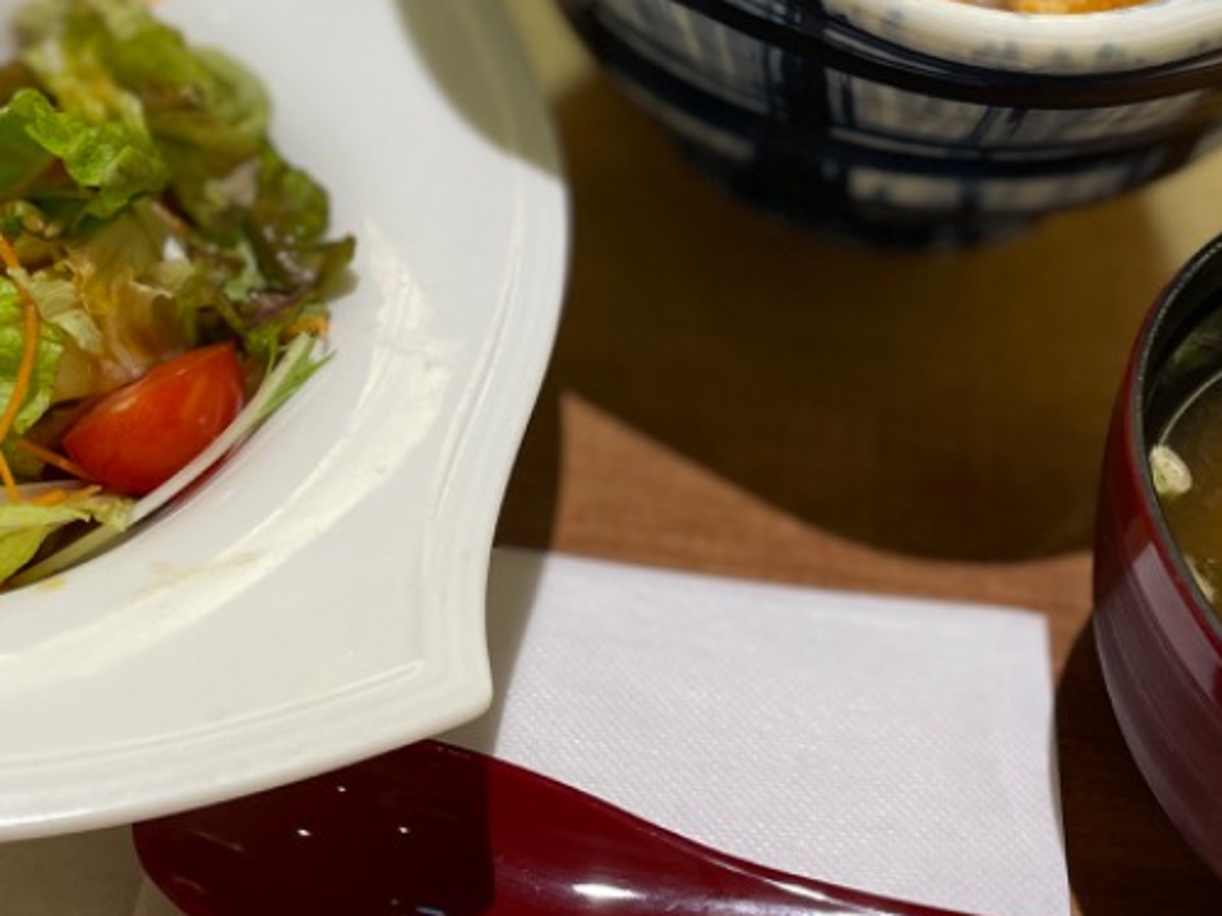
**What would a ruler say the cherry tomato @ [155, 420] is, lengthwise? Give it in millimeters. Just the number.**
24

